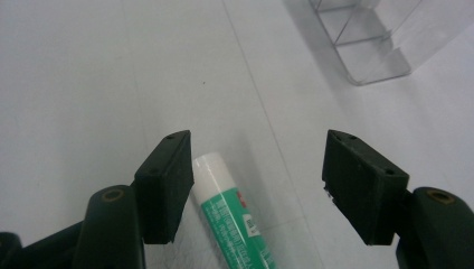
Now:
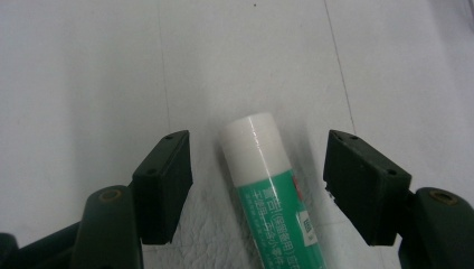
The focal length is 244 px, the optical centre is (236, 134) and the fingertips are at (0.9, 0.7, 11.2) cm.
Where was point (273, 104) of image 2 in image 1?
[219, 140]
